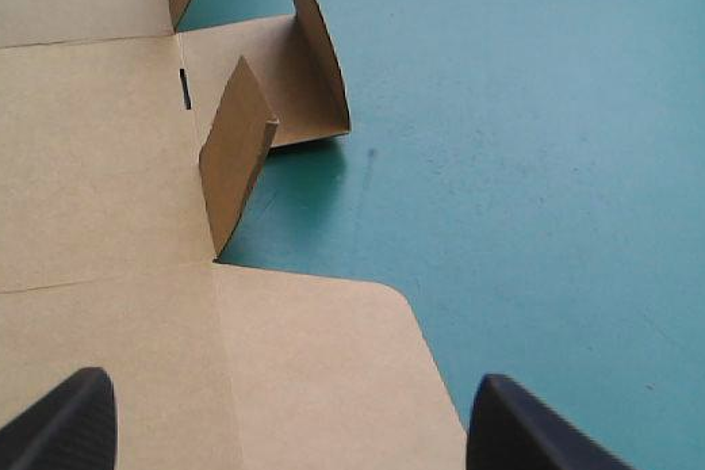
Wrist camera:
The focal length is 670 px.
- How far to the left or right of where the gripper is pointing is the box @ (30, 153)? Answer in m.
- Something like 0.167m left.
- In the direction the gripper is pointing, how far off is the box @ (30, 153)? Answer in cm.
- Roughly 32.4cm ahead of the tips.
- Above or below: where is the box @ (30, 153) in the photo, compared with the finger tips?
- The box @ (30, 153) appears above the finger tips in the photo.
